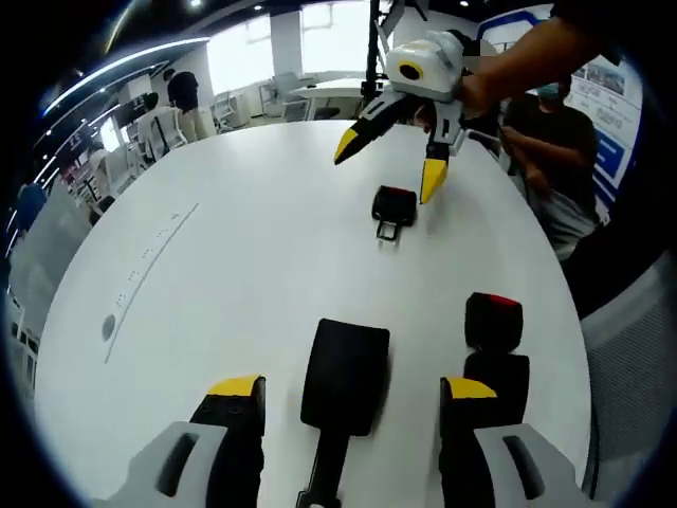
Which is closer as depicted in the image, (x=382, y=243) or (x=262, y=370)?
(x=262, y=370)

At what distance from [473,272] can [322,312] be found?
15.6cm

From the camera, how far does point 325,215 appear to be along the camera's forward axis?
0.26 metres

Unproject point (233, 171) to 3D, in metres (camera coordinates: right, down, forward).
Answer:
(-0.221, -0.188, 0.359)

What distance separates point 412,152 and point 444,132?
218mm

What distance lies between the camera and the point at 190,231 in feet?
0.84

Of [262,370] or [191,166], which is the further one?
[191,166]

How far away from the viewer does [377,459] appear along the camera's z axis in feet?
0.36

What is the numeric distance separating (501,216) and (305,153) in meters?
0.36

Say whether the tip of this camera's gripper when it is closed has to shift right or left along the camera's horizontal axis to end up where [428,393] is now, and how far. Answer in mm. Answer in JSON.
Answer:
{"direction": "right", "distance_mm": 56}

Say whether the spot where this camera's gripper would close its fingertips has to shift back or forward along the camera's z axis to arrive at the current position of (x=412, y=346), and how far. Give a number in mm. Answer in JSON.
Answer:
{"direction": "forward", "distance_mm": 48}

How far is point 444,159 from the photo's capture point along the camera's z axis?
19.3cm

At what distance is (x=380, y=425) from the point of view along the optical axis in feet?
0.42

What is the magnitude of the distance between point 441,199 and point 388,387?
25.2 cm

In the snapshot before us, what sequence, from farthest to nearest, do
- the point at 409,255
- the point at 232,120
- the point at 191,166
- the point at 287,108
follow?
the point at 232,120, the point at 287,108, the point at 191,166, the point at 409,255

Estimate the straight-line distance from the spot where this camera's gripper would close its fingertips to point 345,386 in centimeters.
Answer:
1.5

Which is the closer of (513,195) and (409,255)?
(409,255)

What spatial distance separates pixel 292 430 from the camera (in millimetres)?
125

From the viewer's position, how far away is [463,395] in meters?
0.08

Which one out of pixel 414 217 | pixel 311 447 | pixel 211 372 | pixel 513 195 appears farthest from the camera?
pixel 513 195

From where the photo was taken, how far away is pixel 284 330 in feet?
0.57

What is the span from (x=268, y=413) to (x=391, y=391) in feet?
0.30

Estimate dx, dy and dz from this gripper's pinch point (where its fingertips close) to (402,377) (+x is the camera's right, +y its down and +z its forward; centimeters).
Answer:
(3.6, 2.0, 3.3)

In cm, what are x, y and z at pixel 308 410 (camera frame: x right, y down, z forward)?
(-2.5, 8.6, 11.7)

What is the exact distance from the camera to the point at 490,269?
20.9 cm

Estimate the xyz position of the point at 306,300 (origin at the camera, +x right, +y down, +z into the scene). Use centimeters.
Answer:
(-3.7, 2.6, 19.1)

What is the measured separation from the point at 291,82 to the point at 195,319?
2697mm
